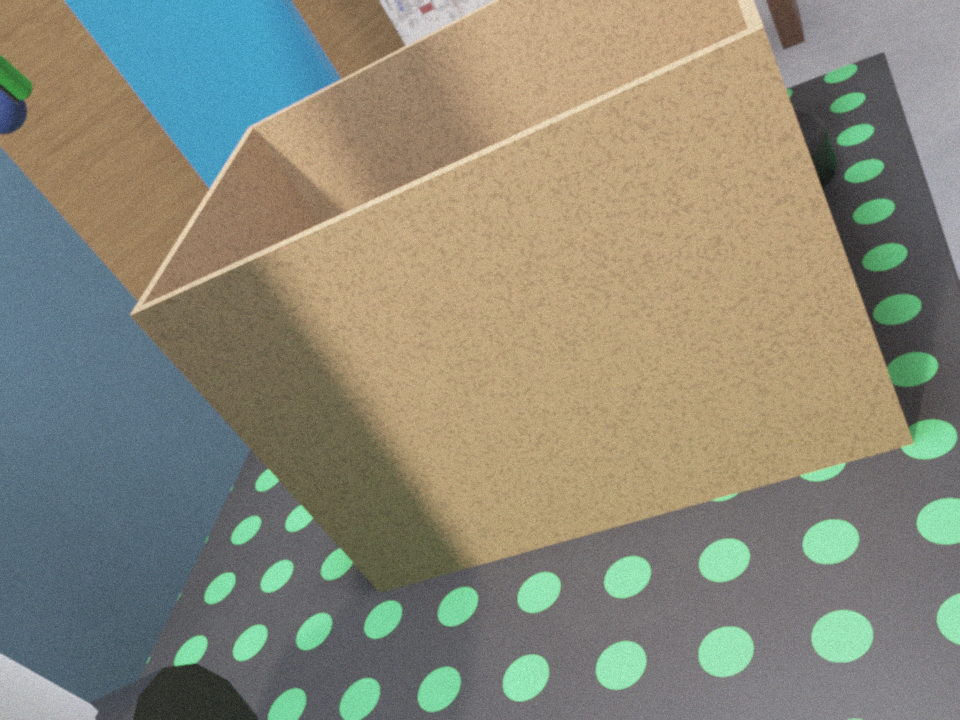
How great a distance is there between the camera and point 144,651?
3.108 ft

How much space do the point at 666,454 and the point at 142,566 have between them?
0.684 meters

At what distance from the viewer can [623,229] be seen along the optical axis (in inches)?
15.49

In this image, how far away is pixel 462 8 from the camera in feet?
6.949

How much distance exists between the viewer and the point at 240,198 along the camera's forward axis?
1.822 feet

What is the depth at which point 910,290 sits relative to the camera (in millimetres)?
528

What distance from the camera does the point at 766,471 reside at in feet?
1.546

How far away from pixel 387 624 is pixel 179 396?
624 millimetres

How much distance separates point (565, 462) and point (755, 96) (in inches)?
8.02

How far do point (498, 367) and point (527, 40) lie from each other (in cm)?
21.1

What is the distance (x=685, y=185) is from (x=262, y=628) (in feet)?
1.249

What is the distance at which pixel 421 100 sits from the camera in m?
0.574

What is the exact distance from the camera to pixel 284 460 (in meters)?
0.497

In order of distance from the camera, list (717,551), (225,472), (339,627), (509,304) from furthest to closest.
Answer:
1. (225,472)
2. (339,627)
3. (717,551)
4. (509,304)

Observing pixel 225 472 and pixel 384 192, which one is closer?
pixel 384 192

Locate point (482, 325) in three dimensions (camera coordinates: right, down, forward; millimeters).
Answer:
(1, -15, 431)

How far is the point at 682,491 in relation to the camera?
485 millimetres

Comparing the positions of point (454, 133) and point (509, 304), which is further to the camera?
point (454, 133)

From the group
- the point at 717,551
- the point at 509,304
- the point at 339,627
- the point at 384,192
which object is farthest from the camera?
the point at 384,192

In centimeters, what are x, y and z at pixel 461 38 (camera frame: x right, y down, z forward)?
(-1.1, -18.4, 54.8)

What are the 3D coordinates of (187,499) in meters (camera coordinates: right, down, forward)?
(-0.320, 0.153, 1.050)

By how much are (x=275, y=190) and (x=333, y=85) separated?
2.91 inches
